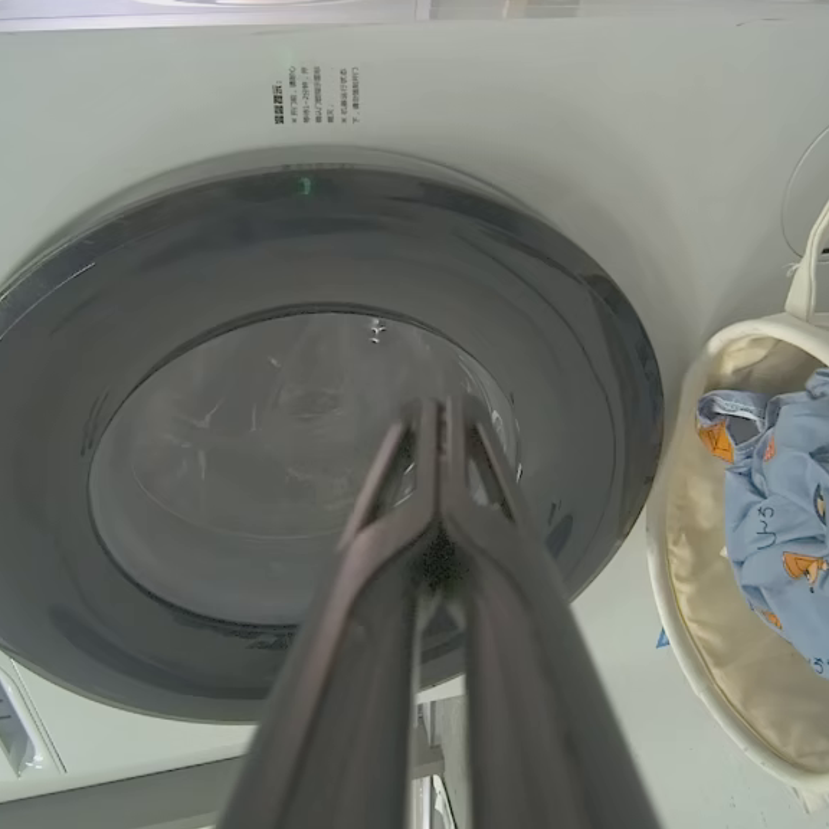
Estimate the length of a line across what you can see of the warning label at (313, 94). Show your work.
Actual size ≈ 4.4 cm
Opposite edges: (271, 94), (360, 94)
Size in the image = 360 - 271 = 89 px
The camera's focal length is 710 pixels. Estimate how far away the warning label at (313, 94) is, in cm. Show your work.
Distance = focal length × actual size / size in the image = 710 × 4.4 / 89 = 35.1 cm
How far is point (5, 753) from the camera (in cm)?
56.0
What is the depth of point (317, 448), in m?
0.507
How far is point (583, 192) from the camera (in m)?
0.411
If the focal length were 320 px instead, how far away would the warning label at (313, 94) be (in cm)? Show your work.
Distance = focal length × actual size / size in the image = 320 × 4.4 / 89 = 15.8 cm
